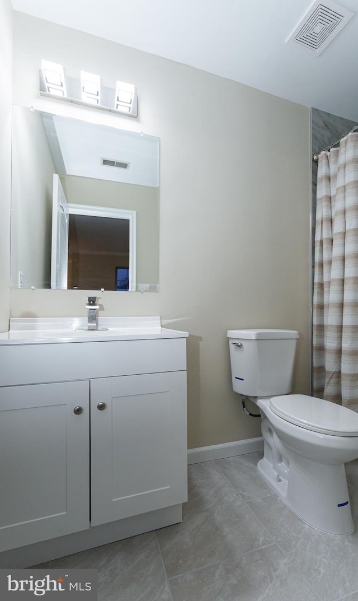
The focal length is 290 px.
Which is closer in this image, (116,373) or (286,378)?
(116,373)

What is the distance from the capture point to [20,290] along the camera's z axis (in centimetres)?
138

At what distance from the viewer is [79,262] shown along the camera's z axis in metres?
1.49

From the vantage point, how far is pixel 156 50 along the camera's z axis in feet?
5.33

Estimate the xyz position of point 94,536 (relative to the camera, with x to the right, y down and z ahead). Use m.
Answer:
(-0.32, 0.91, 1.11)

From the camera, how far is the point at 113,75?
1565 millimetres

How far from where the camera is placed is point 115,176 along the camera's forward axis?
156 cm

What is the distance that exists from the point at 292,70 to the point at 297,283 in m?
1.31

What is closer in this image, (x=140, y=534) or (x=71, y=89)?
(x=140, y=534)

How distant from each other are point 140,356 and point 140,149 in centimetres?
116

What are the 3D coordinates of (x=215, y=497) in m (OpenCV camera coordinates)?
(0.17, 0.95, 1.39)

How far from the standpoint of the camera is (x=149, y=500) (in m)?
1.13

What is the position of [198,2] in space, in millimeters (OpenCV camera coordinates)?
(95, -1420, 1378)

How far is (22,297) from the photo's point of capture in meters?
1.39

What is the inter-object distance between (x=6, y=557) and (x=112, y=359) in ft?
2.50

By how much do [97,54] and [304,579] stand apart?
247 centimetres

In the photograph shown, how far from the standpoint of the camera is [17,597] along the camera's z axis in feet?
2.75

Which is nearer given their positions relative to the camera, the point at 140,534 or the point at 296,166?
the point at 140,534

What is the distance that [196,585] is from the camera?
961 mm

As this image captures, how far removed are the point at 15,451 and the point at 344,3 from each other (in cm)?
237

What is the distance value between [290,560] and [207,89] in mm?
2349

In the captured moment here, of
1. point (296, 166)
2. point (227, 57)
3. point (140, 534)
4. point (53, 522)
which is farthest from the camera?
point (296, 166)

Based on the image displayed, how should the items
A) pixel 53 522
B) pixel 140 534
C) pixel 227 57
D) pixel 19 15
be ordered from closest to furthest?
pixel 53 522 < pixel 140 534 < pixel 19 15 < pixel 227 57
